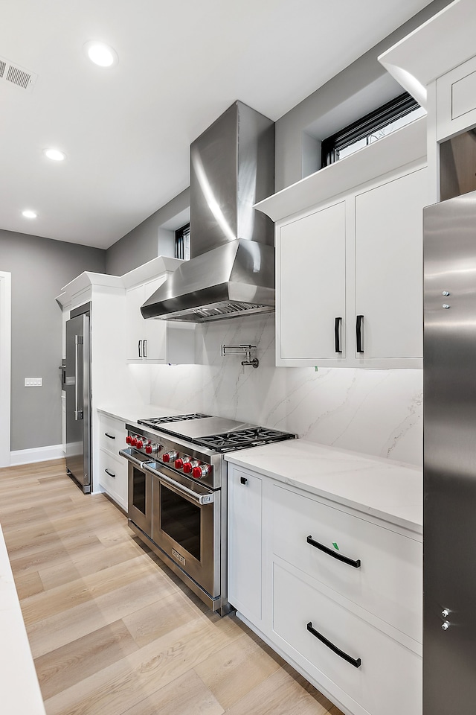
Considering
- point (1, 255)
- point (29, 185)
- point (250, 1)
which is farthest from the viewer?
point (1, 255)

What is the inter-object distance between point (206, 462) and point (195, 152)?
7.15 ft

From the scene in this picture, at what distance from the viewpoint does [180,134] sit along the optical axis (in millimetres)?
2754

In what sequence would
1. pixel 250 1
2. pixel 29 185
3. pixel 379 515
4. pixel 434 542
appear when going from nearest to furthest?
pixel 434 542 → pixel 379 515 → pixel 250 1 → pixel 29 185

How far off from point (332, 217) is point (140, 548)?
2521 mm

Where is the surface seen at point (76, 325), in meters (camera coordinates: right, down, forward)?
(-1.78, -0.35, 4.29)

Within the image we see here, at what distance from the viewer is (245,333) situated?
289 cm

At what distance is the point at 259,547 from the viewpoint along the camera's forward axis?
1823mm

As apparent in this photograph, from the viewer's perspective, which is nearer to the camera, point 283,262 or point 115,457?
point 283,262

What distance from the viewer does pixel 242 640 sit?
1878 millimetres

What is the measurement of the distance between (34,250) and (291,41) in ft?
13.7

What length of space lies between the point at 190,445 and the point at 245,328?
1052 mm

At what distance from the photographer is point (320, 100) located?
226 cm

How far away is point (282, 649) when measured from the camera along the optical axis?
1709 mm

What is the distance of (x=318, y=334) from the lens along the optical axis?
6.40 feet

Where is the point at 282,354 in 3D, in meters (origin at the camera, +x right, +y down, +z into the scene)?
(0.25, -0.01, 2.15)

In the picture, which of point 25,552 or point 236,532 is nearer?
point 236,532

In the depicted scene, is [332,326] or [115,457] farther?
[115,457]

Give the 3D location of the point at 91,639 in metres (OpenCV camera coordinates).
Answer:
(-0.72, 1.38, 1.91)

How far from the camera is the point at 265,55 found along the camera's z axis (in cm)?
203

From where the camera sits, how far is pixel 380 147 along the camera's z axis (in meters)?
1.56

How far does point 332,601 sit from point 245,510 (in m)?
0.57

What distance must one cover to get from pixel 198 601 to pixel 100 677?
62cm
